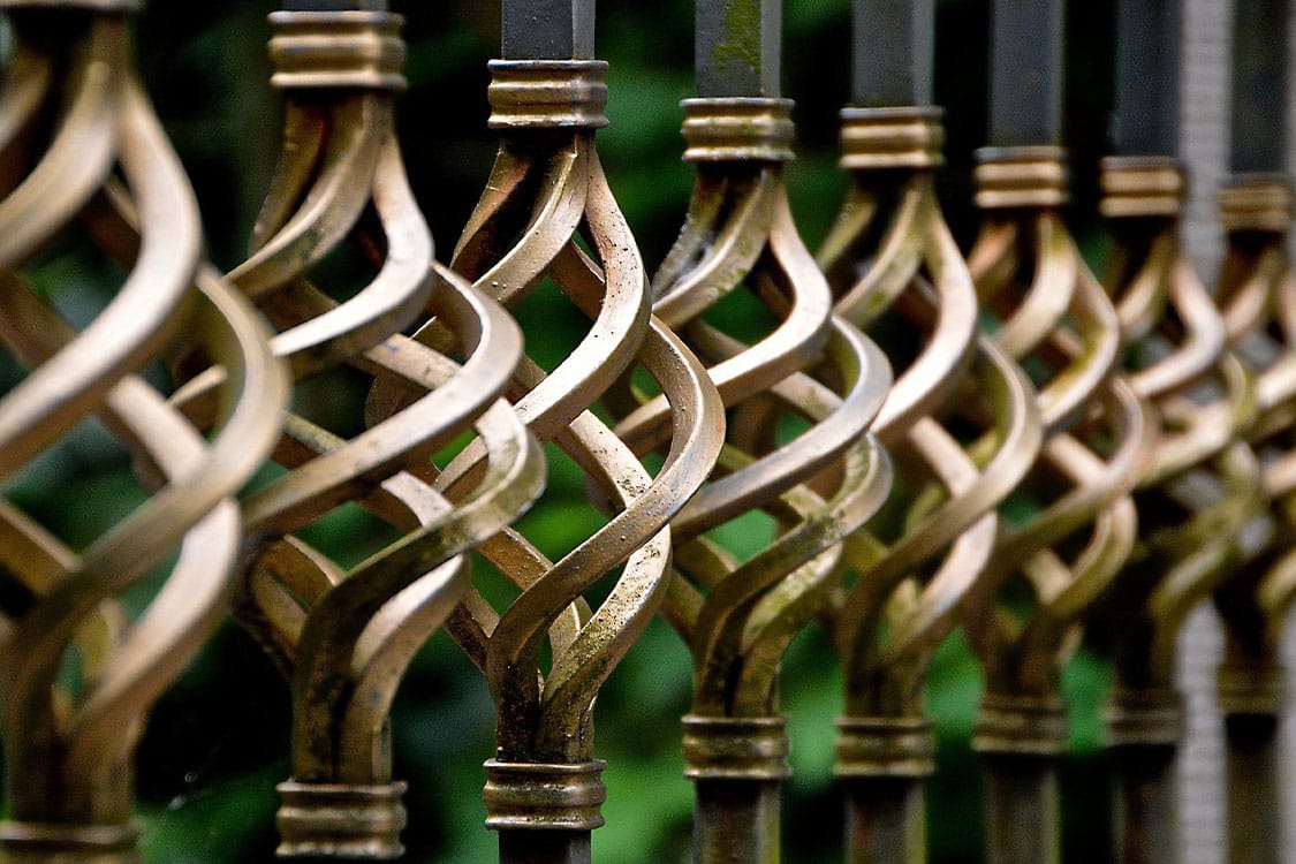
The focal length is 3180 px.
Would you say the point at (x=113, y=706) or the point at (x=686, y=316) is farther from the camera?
the point at (x=686, y=316)
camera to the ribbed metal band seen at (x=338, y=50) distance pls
58.9 centimeters
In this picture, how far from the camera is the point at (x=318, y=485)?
54.4 centimeters
